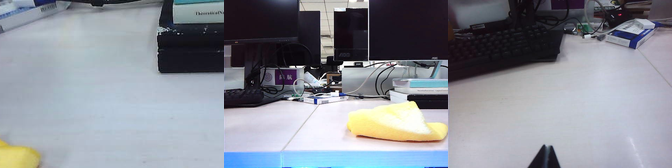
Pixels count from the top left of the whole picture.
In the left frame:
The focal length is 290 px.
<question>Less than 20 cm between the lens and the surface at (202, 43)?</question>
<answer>no</answer>
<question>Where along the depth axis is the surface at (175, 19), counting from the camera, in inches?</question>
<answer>14 in</answer>
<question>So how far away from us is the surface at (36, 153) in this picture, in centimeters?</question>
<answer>26 cm</answer>
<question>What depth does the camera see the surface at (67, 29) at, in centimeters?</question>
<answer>52 cm</answer>
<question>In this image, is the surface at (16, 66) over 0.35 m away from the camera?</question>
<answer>yes</answer>
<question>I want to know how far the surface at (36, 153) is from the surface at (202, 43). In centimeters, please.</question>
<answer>22 cm</answer>
